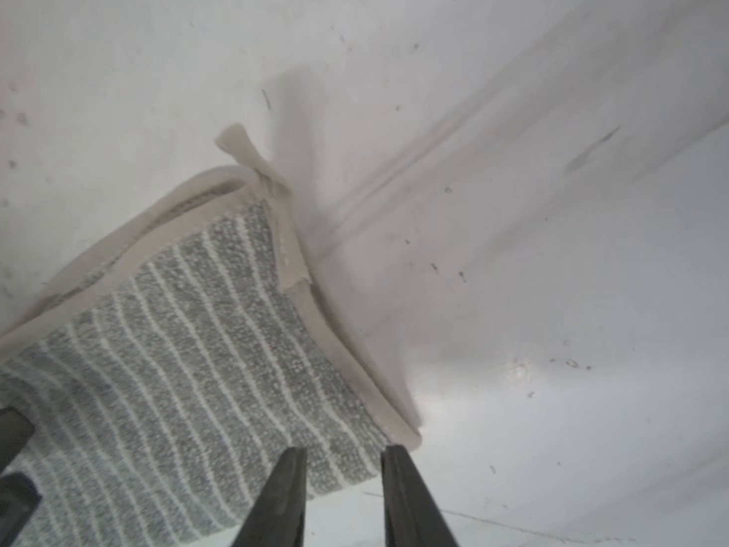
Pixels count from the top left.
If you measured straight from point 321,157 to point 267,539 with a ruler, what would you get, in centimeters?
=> 10 cm
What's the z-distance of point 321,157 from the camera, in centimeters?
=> 11 cm
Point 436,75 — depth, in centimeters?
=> 10 cm
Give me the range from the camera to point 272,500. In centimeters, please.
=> 7 cm
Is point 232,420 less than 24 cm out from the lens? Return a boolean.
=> True
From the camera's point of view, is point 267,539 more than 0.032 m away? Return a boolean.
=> True
